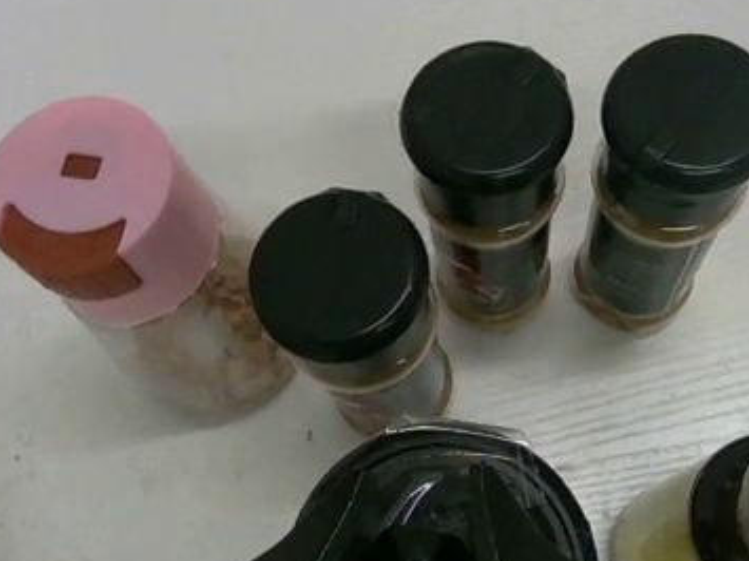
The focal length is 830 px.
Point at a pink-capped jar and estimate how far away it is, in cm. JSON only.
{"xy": [89, 195], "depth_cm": 19.0}
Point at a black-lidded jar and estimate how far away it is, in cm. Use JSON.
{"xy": [688, 104], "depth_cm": 18.9}
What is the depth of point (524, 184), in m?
0.190
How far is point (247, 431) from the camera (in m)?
0.283
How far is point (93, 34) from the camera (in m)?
0.332
